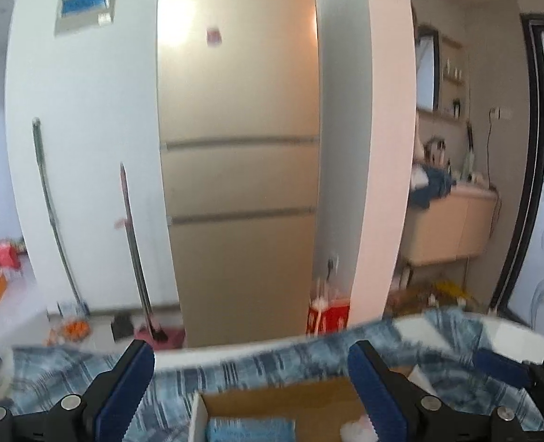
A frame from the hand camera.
Q: i need the depth for pixel (402, 171)
No need to be exact.
A: about 1171 millimetres
Q: Can you tell how far pixel (309, 224) is from the camera? No need to be exact.
A: about 1035 millimetres
Q: Check whether pixel (300, 310) lies at a greater depth than pixel (157, 229). True or false?
A: false
Q: Pixel (66, 216) closer than 700 millimetres to the lens? True or false?
A: false
